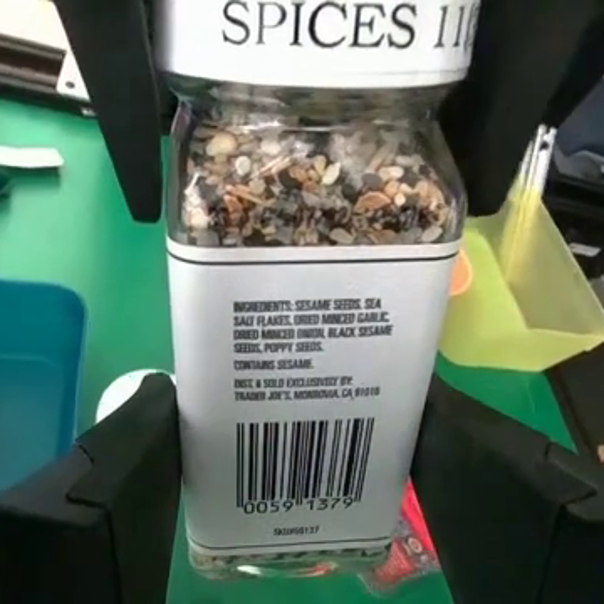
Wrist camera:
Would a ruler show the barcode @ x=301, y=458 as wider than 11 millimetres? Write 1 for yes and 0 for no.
1
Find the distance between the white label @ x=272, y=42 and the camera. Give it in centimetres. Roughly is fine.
That's 6 centimetres.
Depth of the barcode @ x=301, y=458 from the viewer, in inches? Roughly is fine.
3 inches, roughly.
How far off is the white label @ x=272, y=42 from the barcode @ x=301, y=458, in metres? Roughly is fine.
roughly 0.06 metres
